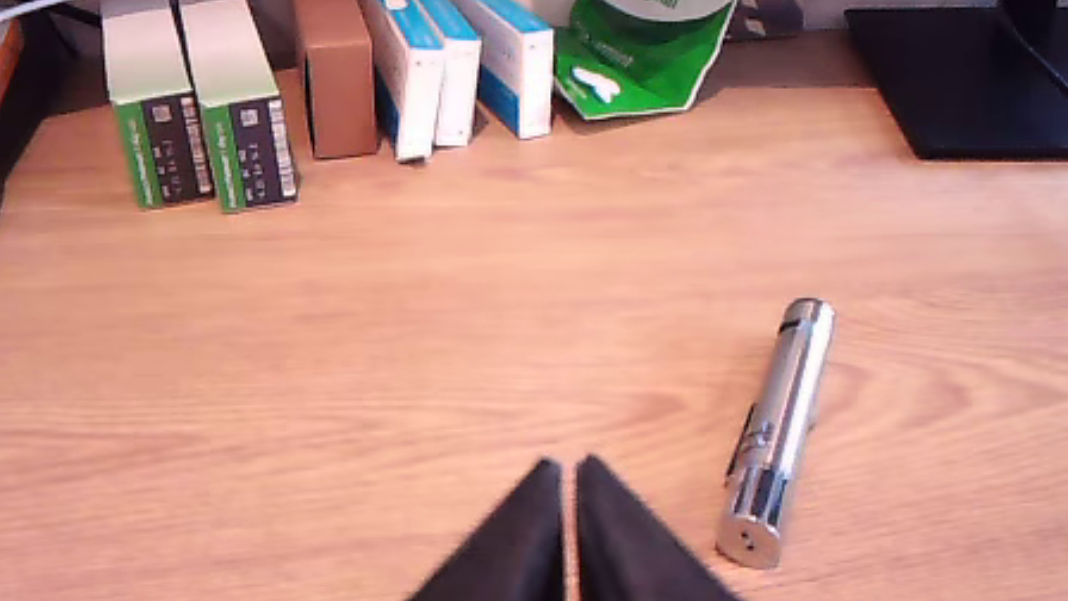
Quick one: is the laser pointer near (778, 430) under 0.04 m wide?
yes
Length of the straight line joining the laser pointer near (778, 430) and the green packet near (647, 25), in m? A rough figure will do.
0.33
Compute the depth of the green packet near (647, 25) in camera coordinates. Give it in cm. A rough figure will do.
58
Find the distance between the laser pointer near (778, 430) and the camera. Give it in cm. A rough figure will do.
31
